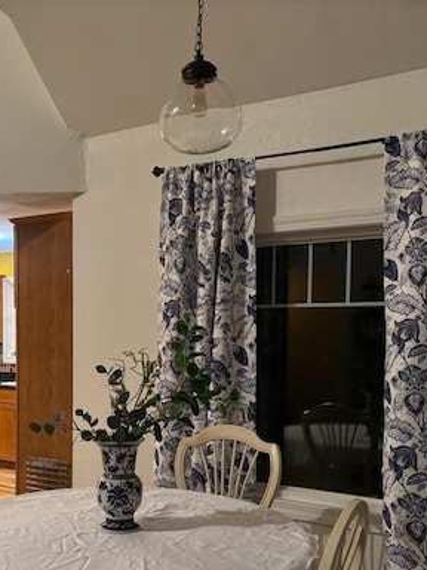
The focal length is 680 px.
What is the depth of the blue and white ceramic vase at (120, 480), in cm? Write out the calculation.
Endpoints: (120, 442), (120, 531)
Real size ≈ 28.4 cm
Size in the image = 531 − 442 = 89 px
Distance = focal length × real size / size in the image = 680 × 28.4 / 89 = 217.0 cm
